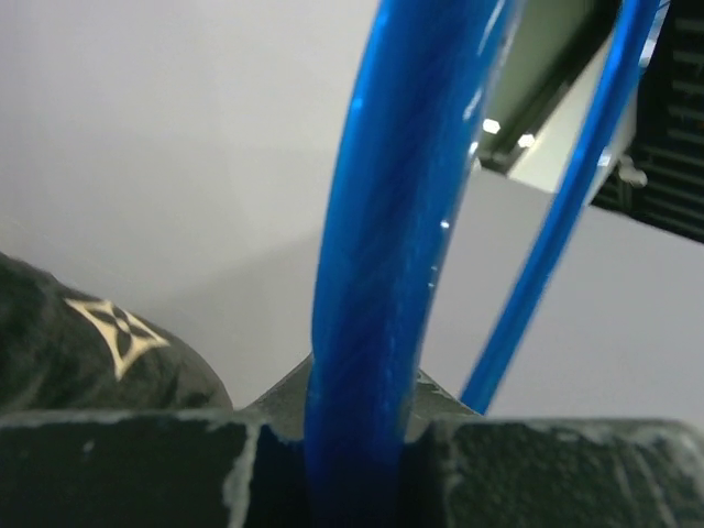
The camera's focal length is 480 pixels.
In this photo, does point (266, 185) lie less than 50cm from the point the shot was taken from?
no
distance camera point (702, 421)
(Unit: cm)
The camera is 76.3cm from point (702, 421).
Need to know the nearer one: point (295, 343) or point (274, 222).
point (274, 222)
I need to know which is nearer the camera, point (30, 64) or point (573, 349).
That's point (30, 64).
